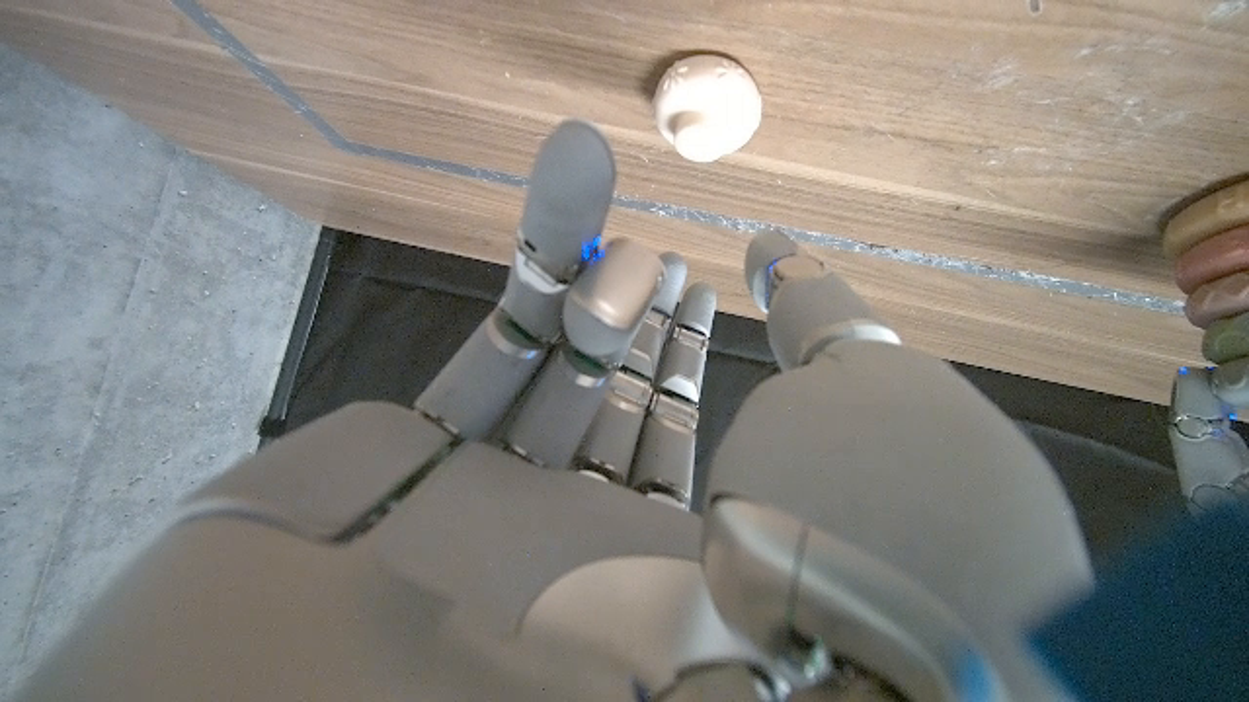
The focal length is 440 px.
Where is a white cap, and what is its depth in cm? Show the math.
Pixel: (709, 100)
Edges: (654, 108), (760, 108)
Apparent size = 760 − 654 = 106 px
Physical size ≈ 4.7 cm
Distance from the camera = focal length × physical size ÷ apparent size = 440 × 4.7 ÷ 106 = 19.5 cm
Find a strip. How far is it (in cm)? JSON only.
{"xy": [1064, 285], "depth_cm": 31.2}
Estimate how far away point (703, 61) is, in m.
0.18
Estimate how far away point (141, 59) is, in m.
0.30
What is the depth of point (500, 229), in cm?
45.3
